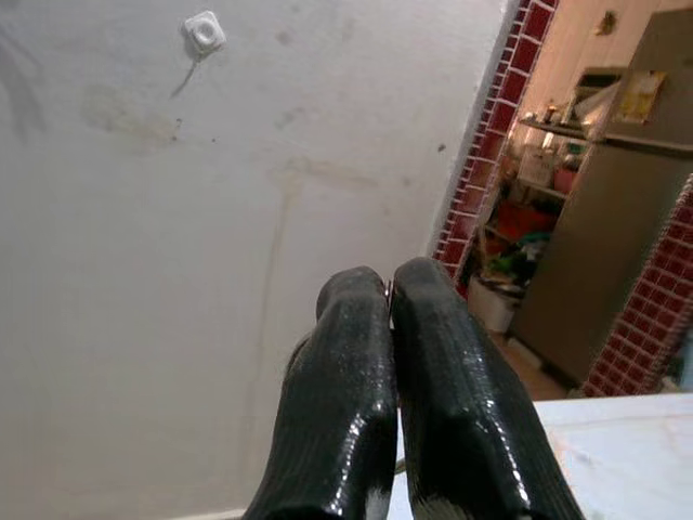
Distance from camera to pixel (387, 243) minus distance to pixel (188, 178): what is it?
a: 45.2 cm
b: 28.6 cm
c: 71.3 cm
d: 18.1 cm
d
Distance from camera to the small white hook at (205, 33) minus distance to pixel (570, 441): what is it?
a: 22.7 cm
b: 15.4 cm
a
Distance from camera to pixel (492, 48) minus distance to pixel (80, 180): what is it?
a: 10.9 cm
b: 17.0 cm
b
How far away does pixel (205, 221) sit from the point where this was shot?
a: 70.4 cm
b: 98.5 cm
a
